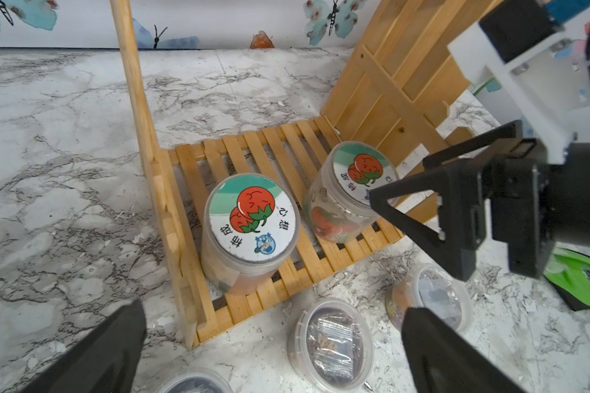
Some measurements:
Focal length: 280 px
Input: What's the cup lid at 253,218's width, in inches?
Output: 3.0
Input: Compare the cup lid at 253,218 with the green glove: which one is closer to the camera?
Output: cup lid
